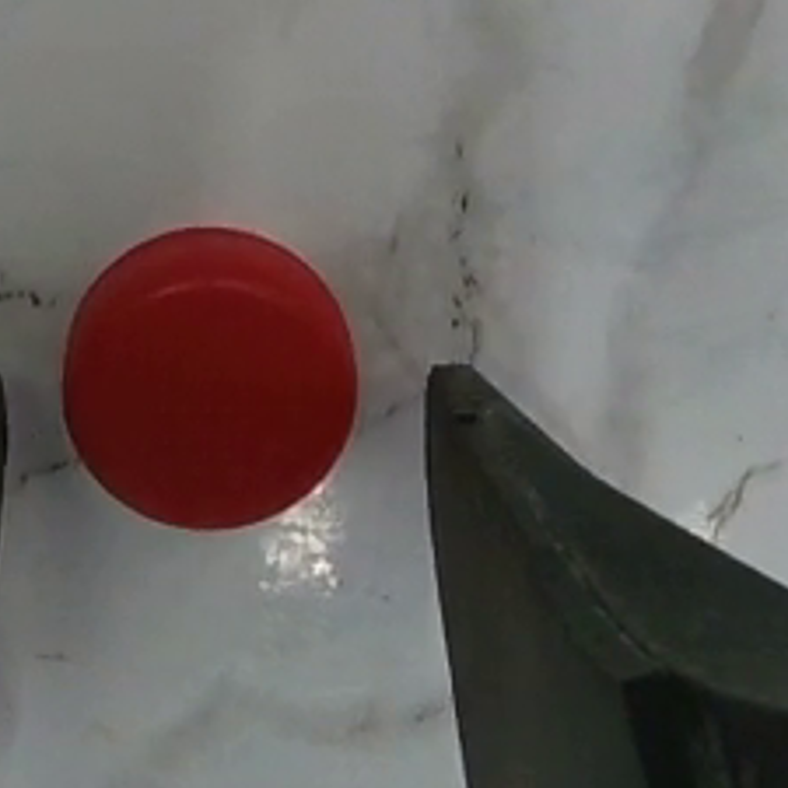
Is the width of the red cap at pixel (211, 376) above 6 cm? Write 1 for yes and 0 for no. 0
